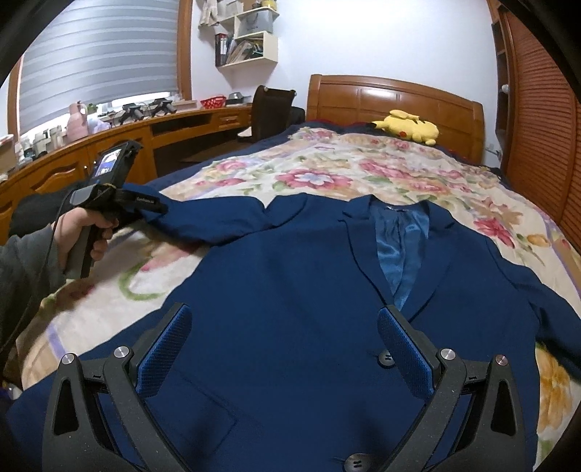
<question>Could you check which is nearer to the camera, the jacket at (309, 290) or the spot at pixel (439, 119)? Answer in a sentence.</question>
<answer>Of the jacket at (309, 290) and the spot at pixel (439, 119), the lower depth value goes to the jacket at (309, 290).</answer>
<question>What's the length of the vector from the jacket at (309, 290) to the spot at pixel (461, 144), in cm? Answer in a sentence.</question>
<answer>The jacket at (309, 290) and the spot at pixel (461, 144) are 178.1 centimeters apart.</answer>
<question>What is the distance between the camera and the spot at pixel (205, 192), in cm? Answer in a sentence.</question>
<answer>Seen from the camera, the spot at pixel (205, 192) lies at a depth of 54.8 centimeters.</answer>
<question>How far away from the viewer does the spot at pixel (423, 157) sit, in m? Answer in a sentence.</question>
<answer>From the viewpoint of this photo, the spot at pixel (423, 157) is 1.038 meters away.</answer>
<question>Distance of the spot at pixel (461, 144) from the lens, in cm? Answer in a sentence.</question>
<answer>Relative to the camera, the spot at pixel (461, 144) sits at a depth of 116.9 centimeters.</answer>
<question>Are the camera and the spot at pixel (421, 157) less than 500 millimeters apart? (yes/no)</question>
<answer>No</answer>
